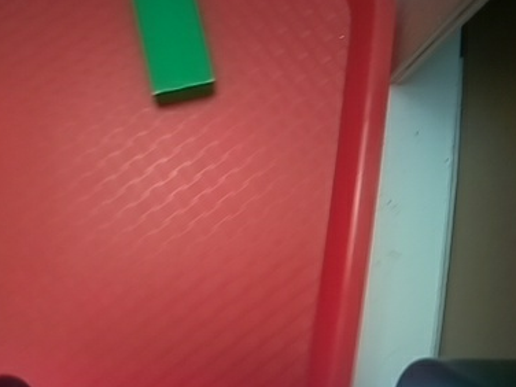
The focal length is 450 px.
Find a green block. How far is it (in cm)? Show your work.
Position in the image: (172, 32)
Edge pixels: (141, 41), (203, 26)
Apparent size = sqrt((203 - 141)**2 + (41 - 26)**2) = 64 px
Actual size ~ 3.2 cm
Depth = focal length * actual size / apparent size = 450 * 3.2 / 64 = 22.5 cm
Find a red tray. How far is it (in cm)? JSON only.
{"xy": [350, 249], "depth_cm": 21.2}
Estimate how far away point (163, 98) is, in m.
0.226
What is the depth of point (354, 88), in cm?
22.3
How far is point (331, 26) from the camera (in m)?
0.233
